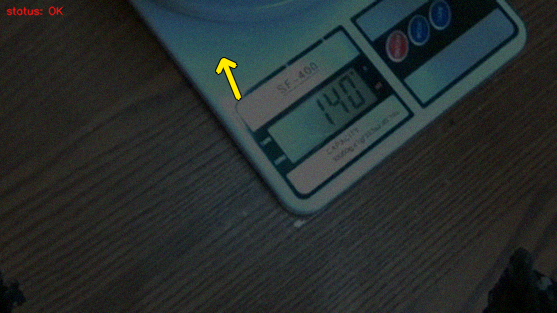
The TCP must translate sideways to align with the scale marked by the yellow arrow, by 1.6 cm to the left.
